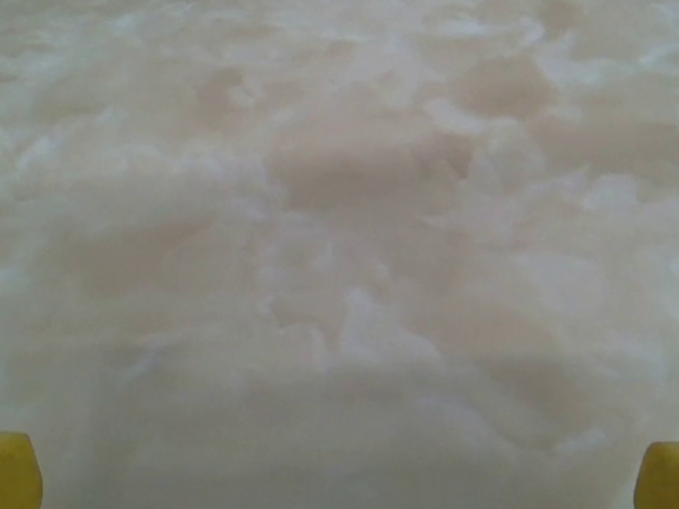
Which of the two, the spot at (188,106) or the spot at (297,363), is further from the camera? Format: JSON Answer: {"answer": "spot at (188,106)"}
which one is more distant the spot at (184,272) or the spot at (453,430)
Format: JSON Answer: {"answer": "spot at (184,272)"}
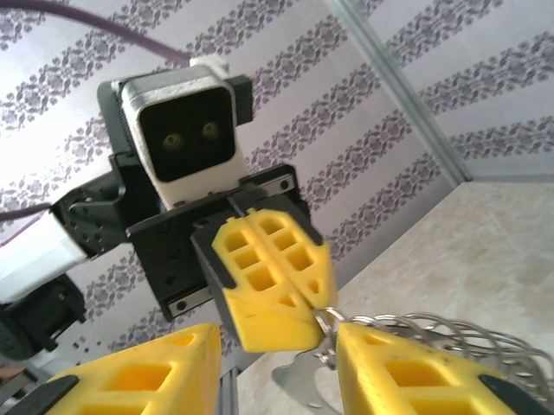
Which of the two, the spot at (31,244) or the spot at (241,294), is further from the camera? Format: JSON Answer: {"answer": "spot at (31,244)"}
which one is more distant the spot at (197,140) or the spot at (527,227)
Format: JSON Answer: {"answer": "spot at (527,227)"}
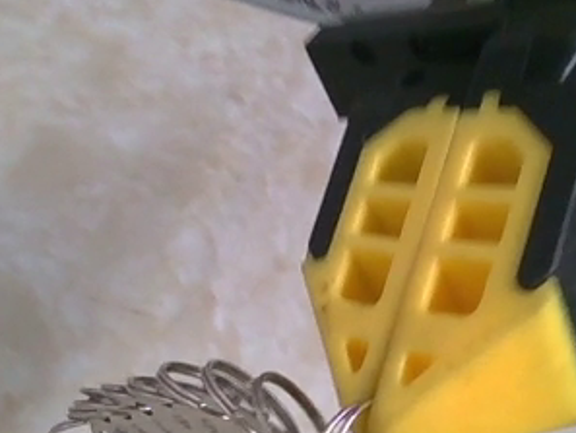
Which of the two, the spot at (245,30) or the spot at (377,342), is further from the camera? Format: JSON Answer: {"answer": "spot at (245,30)"}
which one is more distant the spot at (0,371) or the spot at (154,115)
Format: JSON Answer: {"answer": "spot at (154,115)"}
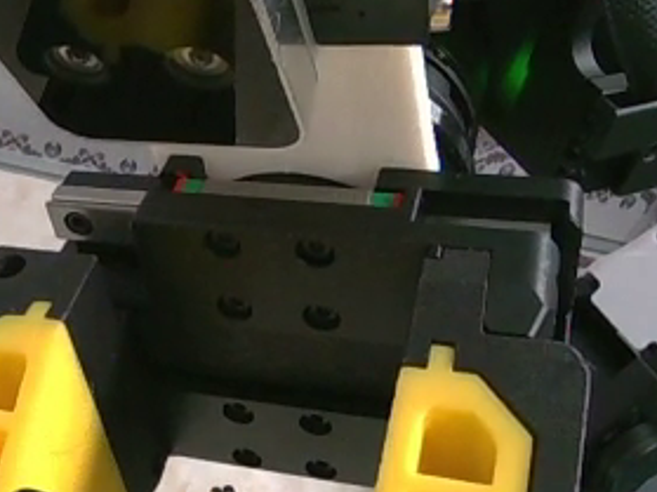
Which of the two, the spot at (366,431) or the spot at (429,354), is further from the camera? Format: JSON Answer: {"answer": "spot at (366,431)"}
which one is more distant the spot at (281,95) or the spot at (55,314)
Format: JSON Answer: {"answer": "spot at (55,314)"}
